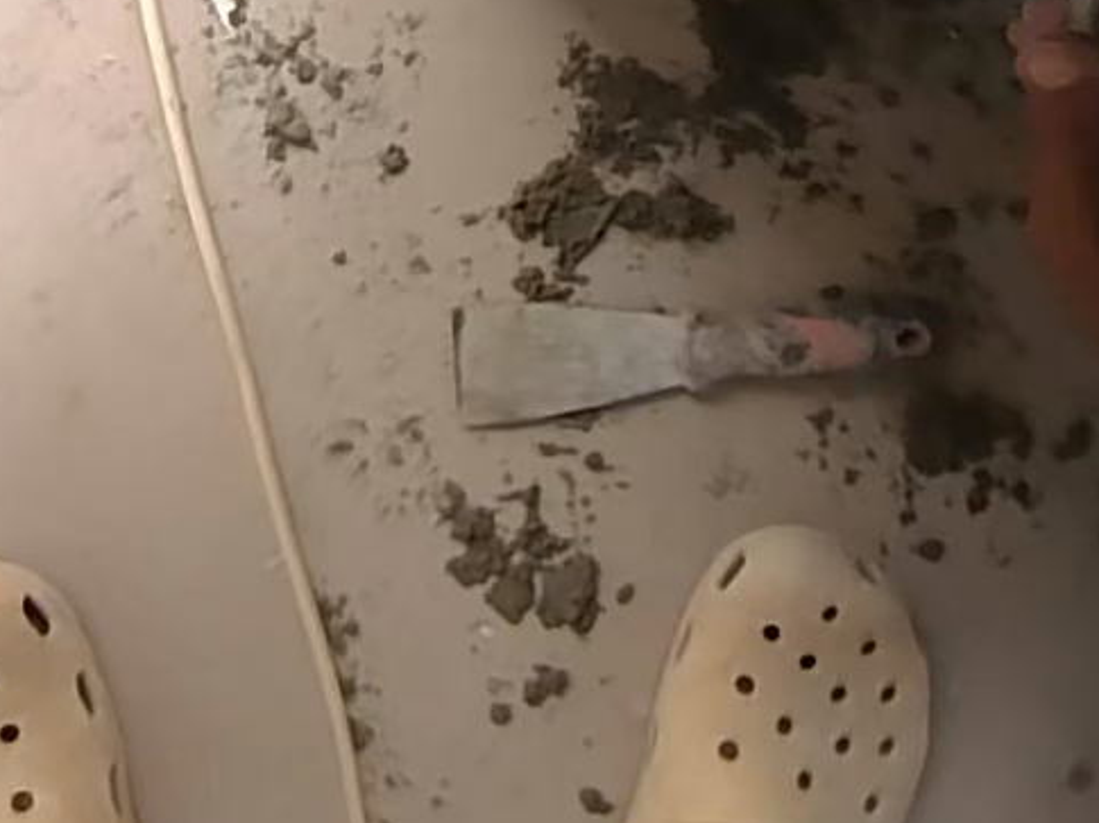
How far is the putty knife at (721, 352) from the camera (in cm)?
52.2
